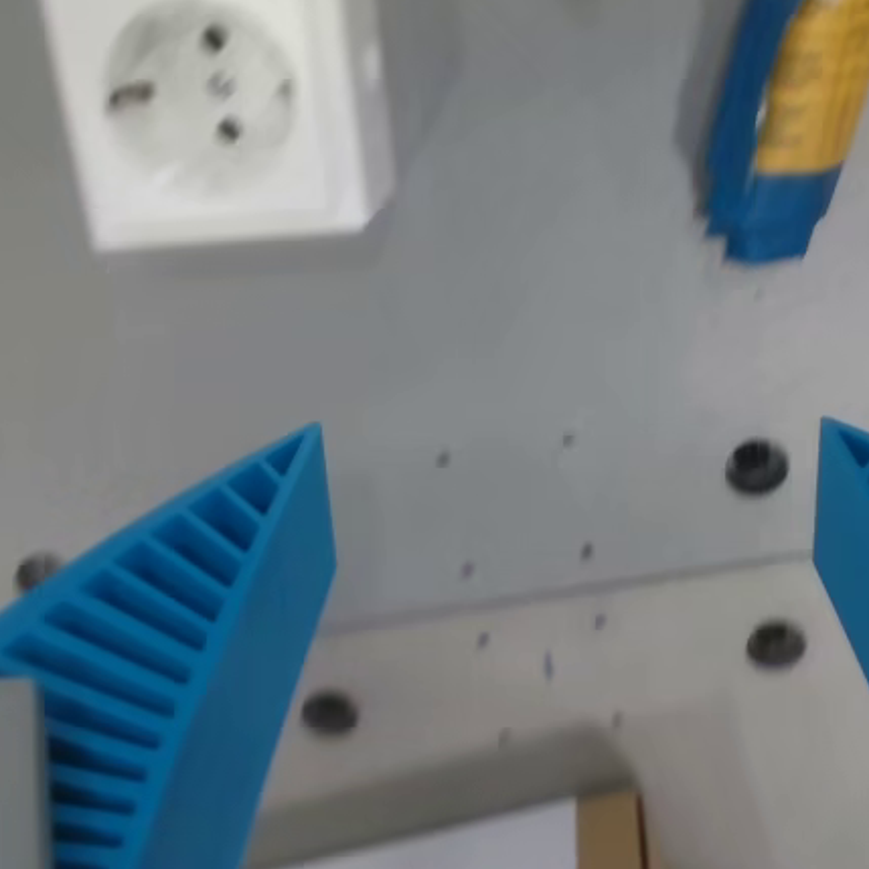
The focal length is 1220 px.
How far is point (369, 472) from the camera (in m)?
0.352
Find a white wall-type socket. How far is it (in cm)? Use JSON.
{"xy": [219, 71], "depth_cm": 27.5}
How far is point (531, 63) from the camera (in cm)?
30.6
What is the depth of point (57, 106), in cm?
30.8
